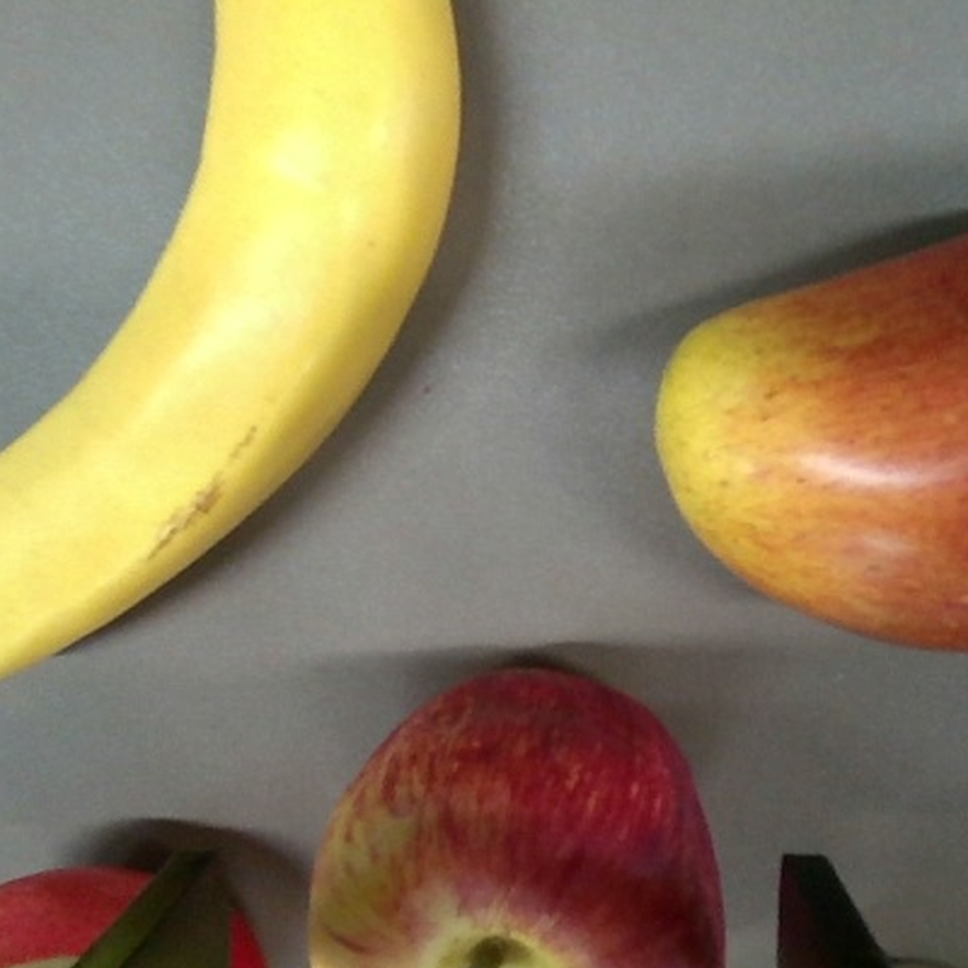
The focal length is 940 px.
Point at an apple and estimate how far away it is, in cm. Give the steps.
Position in the image: (519, 937)
Edges: (310, 894), (719, 894)
Size in pixels = 719 - 310 = 409 px
Actual size ≈ 6.5 cm
Depth = focal length · actual size / size in pixels = 940 · 6.5 / 409 = 14.9 cm
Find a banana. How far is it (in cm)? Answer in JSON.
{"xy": [281, 286], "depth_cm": 14.2}
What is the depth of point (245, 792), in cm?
21.4
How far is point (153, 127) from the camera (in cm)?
17.6
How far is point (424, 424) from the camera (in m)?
0.185
